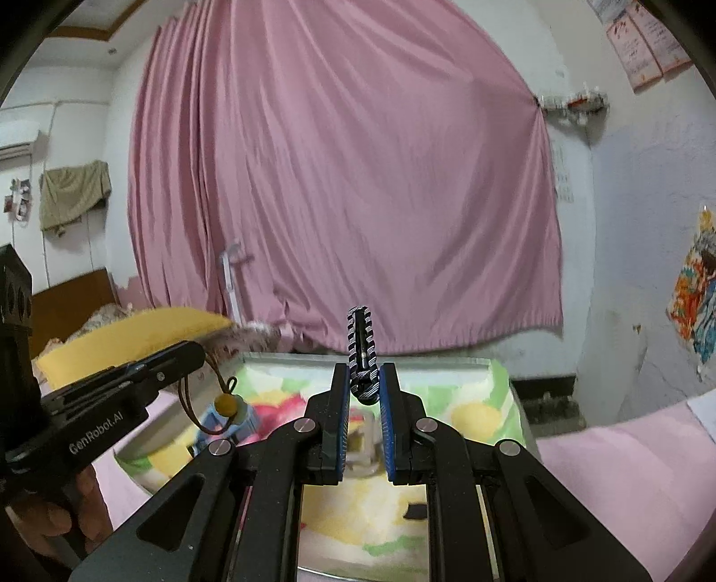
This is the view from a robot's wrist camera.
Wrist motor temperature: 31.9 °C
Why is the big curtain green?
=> The big curtain is pink, not green.
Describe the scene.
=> A black two-fingered gripper holds a patterned black-and-white item above a tray with a colourful floral design. The tray sits on a bed with pink bedding, and a few small things lie on it. Behind it are pale, worn walls and a large hanging cloth.
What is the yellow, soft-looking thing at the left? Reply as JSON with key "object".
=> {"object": "pillow"}
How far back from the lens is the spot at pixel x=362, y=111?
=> approximately 90.7 cm
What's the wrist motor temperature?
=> 31.9 °C
